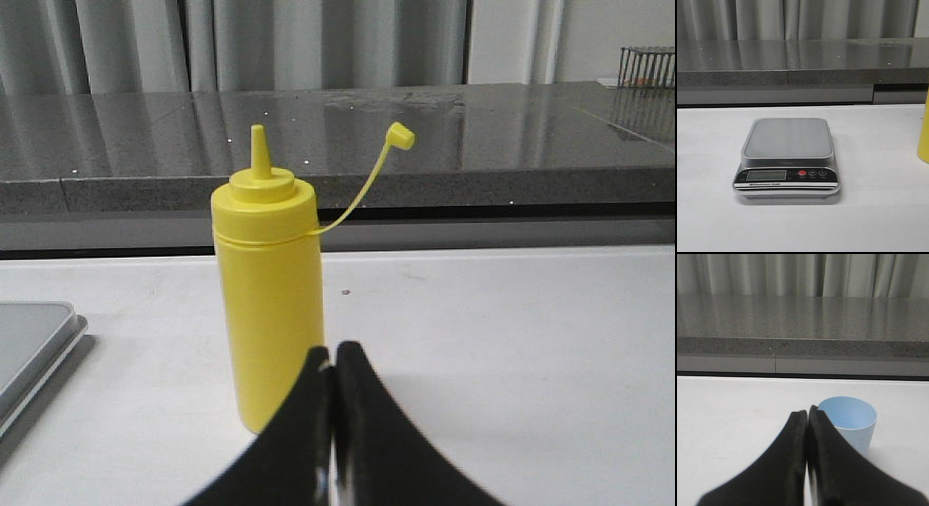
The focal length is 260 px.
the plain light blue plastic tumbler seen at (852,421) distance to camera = 36.7 centimeters
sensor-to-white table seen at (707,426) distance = 43.2 centimeters
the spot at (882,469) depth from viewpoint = 34.9 centimeters
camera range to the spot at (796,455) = 8.3 centimeters
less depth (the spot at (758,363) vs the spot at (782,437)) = the spot at (782,437)
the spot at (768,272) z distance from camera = 109.5 centimeters
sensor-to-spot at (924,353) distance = 54.6 centimeters
